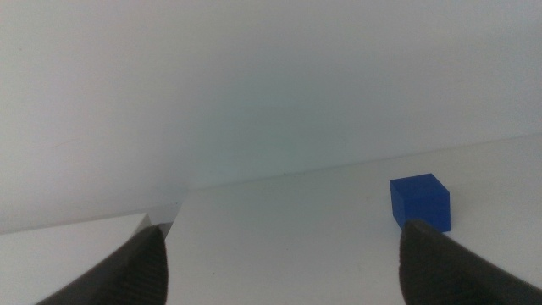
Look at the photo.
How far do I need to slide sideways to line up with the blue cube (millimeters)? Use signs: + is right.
163
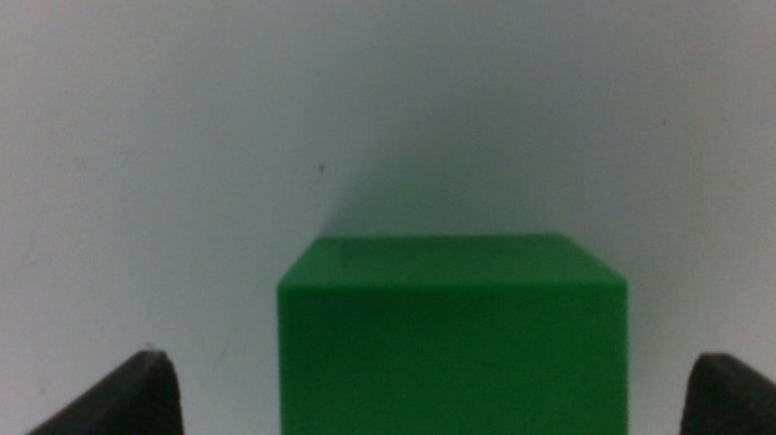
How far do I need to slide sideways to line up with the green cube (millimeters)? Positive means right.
4
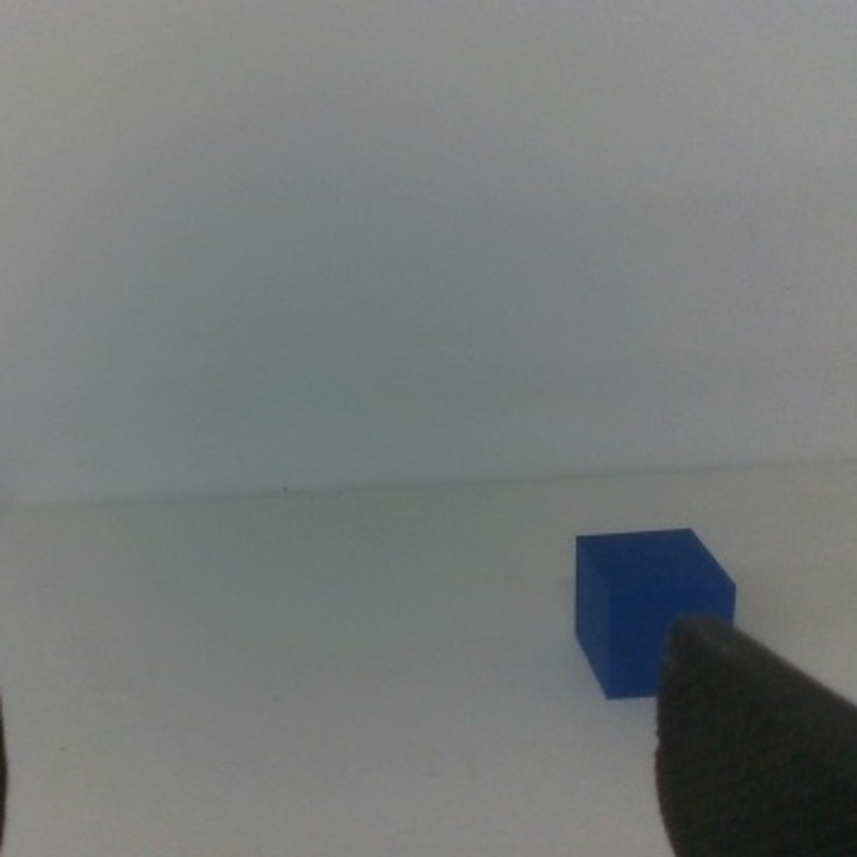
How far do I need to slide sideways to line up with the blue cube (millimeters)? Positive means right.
143
